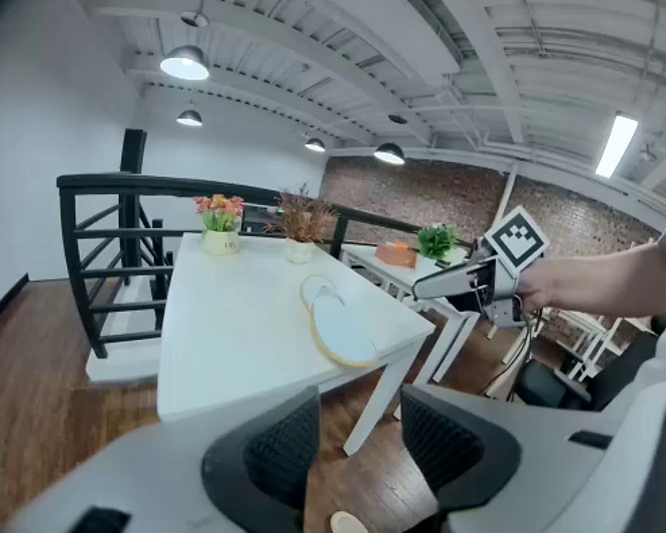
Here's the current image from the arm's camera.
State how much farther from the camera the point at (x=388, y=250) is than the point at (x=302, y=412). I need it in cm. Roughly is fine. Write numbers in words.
one hundred three centimetres

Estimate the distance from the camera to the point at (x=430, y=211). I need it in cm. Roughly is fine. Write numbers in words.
three hundred ninety-four centimetres

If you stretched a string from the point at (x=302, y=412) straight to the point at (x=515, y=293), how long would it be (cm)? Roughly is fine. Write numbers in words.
twenty-nine centimetres

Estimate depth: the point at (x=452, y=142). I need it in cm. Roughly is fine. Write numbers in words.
three hundred fifty-four centimetres

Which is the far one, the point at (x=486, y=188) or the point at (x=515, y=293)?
the point at (x=486, y=188)

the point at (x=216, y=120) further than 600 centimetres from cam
nope

